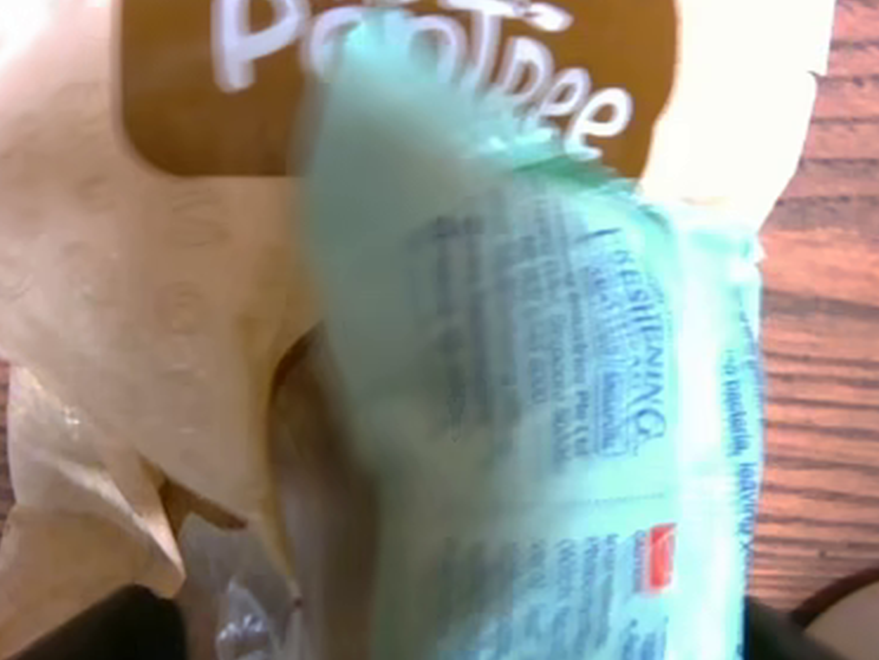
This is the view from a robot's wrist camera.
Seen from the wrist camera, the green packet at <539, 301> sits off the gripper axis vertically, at 4.9 cm up.
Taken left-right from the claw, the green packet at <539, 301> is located 0.9 cm to the right.
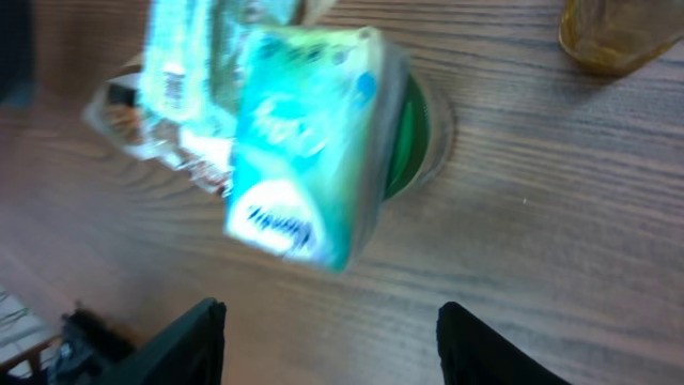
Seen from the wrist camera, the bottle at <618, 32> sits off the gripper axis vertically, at 7.2 cm up.
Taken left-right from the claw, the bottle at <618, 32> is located 9.9 cm to the right.
